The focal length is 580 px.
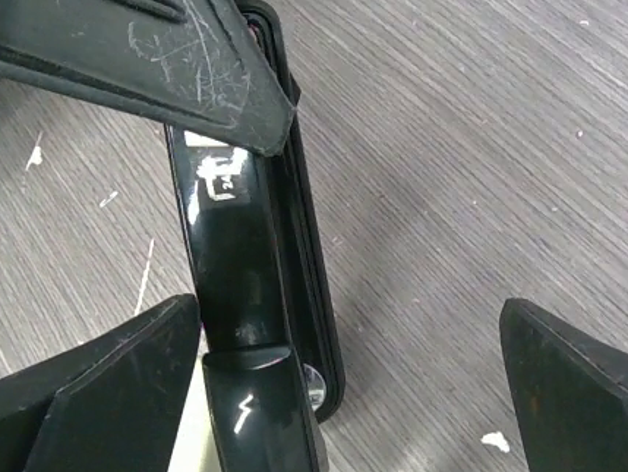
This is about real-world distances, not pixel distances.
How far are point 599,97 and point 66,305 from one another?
26.9 cm

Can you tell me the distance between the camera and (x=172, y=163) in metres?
0.148

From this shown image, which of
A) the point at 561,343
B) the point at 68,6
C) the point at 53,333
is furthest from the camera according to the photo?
the point at 53,333

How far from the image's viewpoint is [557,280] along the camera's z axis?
223mm

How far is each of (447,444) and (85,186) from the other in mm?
223

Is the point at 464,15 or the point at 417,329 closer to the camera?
the point at 417,329

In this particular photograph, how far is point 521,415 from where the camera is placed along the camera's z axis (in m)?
0.128

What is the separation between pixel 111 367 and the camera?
10.0 centimetres

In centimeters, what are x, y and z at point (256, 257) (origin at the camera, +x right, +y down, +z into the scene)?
(-1.4, 0.5, 15.0)

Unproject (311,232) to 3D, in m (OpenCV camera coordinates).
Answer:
(-0.001, -0.001, 0.169)

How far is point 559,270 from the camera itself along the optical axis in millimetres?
224

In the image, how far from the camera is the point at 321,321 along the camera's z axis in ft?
0.565

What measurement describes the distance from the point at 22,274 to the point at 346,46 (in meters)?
0.204

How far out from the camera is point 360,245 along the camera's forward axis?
0.254m

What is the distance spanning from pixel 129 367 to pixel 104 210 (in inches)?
8.39

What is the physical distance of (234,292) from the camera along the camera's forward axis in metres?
0.150

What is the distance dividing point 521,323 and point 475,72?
164mm

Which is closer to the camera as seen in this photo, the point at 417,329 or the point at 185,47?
the point at 185,47

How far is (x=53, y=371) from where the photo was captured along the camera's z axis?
97mm

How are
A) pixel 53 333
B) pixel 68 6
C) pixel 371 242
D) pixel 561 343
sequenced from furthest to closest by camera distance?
pixel 53 333 → pixel 371 242 → pixel 68 6 → pixel 561 343

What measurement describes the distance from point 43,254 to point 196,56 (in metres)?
0.216

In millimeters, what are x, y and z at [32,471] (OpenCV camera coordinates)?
(-36, 31, 77)

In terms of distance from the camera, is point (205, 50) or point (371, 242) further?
point (371, 242)
